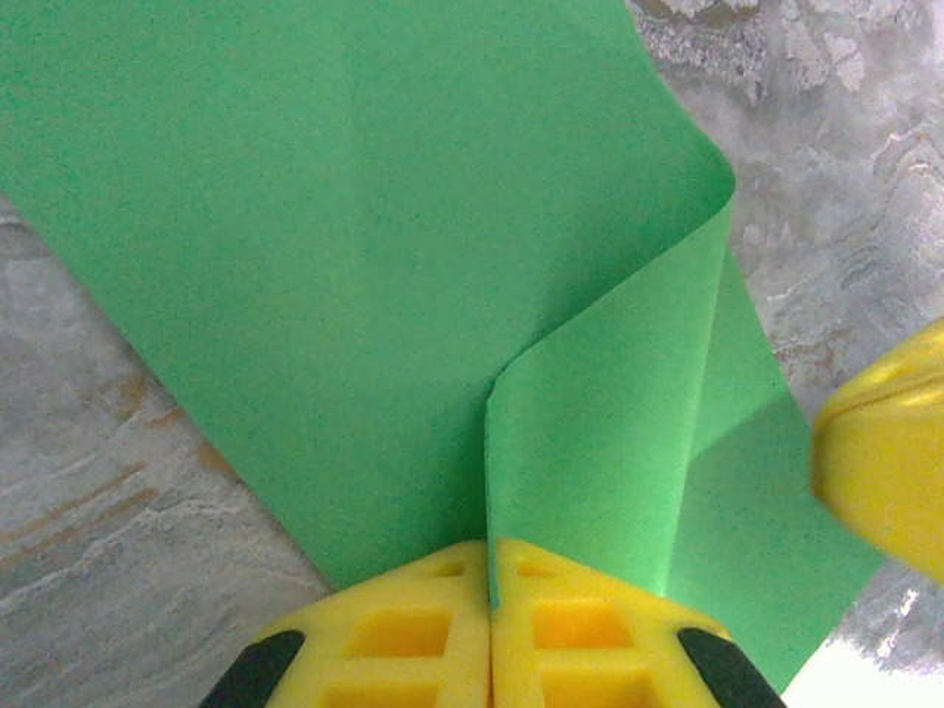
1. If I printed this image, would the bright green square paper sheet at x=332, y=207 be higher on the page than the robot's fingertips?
Yes
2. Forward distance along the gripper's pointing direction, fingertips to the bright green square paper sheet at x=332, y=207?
1.2 cm
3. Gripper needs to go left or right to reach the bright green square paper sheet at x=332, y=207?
Left
